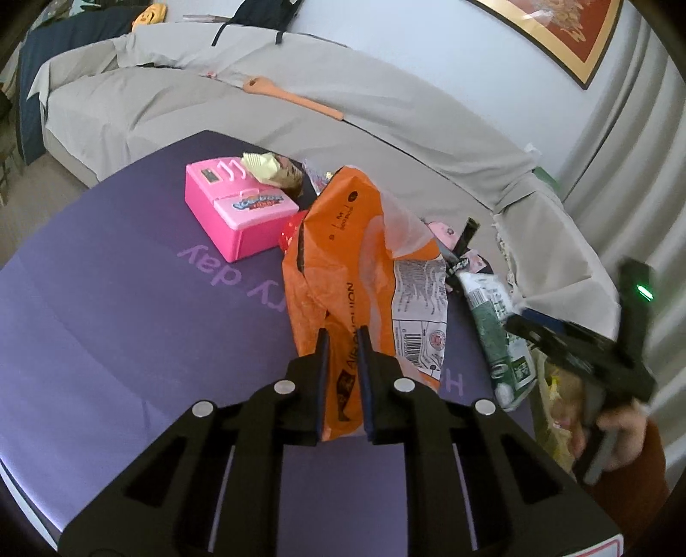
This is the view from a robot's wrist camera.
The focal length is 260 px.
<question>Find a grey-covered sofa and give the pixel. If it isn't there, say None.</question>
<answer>column 300, row 129</answer>
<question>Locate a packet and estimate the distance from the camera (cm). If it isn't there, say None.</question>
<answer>column 493, row 326, 25.6 centimetres</answer>
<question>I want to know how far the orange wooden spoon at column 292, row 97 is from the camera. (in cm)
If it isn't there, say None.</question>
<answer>79.0 centimetres</answer>
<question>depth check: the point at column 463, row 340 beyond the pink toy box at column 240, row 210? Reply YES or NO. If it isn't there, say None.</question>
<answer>YES</answer>
